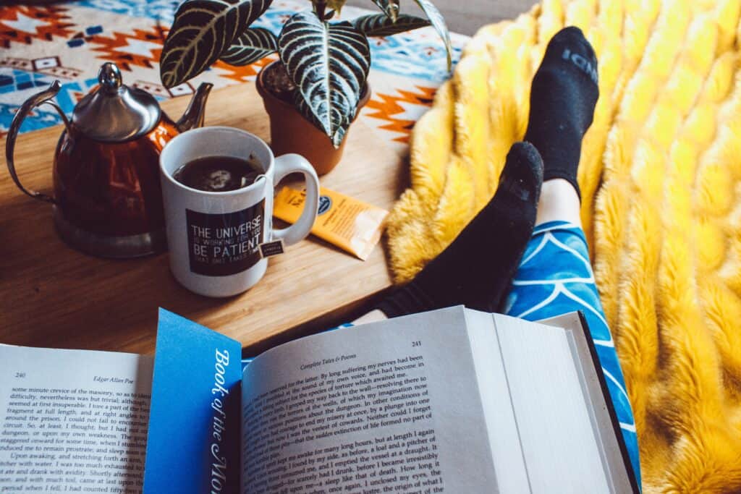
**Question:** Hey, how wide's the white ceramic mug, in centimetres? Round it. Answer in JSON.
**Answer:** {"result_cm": 10}

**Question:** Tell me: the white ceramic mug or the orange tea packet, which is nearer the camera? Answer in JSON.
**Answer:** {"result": "white ceramic mug"}

